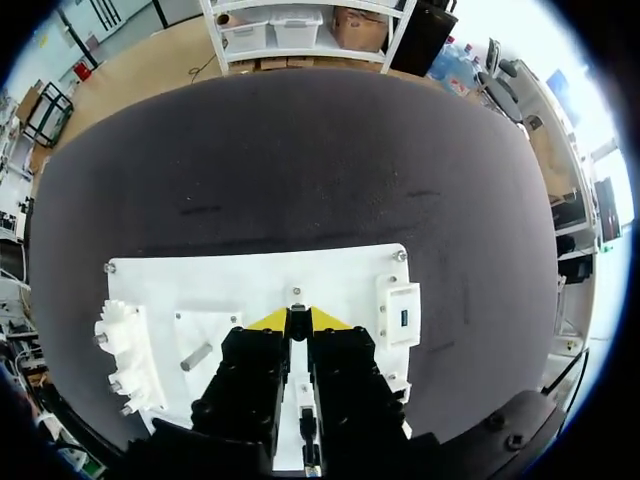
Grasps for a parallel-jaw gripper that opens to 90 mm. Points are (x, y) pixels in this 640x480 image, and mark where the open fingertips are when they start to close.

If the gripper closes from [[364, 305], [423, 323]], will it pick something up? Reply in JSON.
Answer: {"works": true}

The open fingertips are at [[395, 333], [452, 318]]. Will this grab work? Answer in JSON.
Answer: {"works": false, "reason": "finger_hits_object"}

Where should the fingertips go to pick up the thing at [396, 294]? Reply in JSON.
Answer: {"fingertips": [[364, 316], [421, 304]]}

